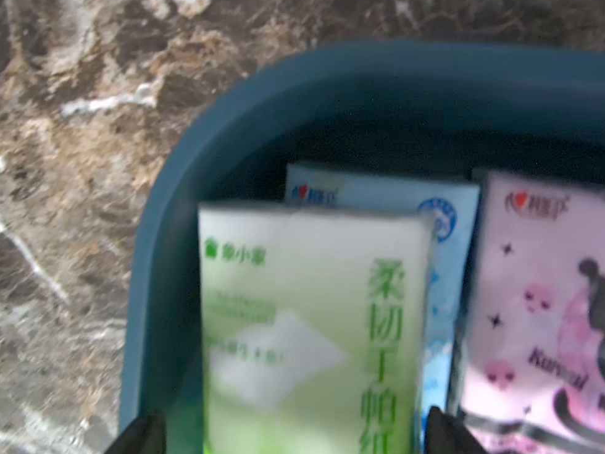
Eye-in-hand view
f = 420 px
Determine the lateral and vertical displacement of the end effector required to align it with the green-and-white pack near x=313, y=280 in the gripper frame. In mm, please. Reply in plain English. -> Aligning the claw with the green-and-white pack near x=313, y=280 in the tool frame takes 4 millimeters right and 34 millimeters up.
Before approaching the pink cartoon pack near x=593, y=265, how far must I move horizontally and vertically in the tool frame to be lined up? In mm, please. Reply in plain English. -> The in-plane displacement from the gripper axis to the pink cartoon pack near x=593, y=265 amounts to 68 millimeters right and 33 millimeters up.
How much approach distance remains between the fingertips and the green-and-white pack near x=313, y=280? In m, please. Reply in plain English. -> The approach depth from the fingertips to the green-and-white pack near x=313, y=280 is about 0.008 meters.
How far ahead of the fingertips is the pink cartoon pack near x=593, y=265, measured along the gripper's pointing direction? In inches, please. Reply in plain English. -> Only counting the approach direction, the pink cartoon pack near x=593, y=265 is forward of the fingertip plane by 0.6 inches.
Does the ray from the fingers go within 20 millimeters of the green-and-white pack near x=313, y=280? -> no
